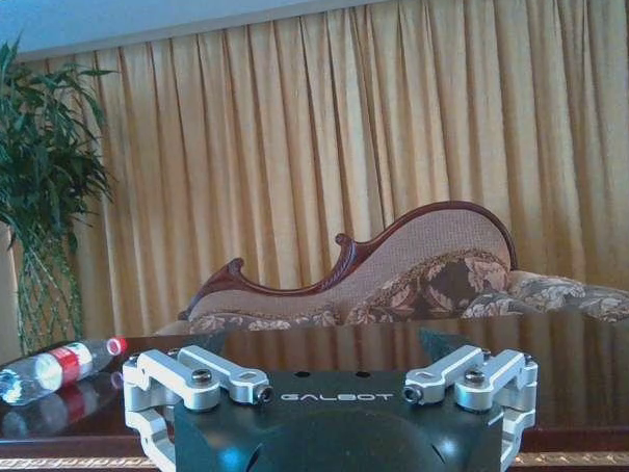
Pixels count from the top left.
how far away is the table at pixel (578,354) from the camera in this shot
In m, please. Just the number.
0.61
Could you estimate how far the bottle at pixel (57,369) is from the camera in m? Just the number.
0.62
distance from camera to the spot at pixel (299,265) in m? Just the number.
2.63
nearer the camera? the spot at pixel (9,194) or the spot at pixel (177,206)
spot at pixel (9,194)
depth of the spot at pixel (0,131)
In m, please. Just the number.
1.96
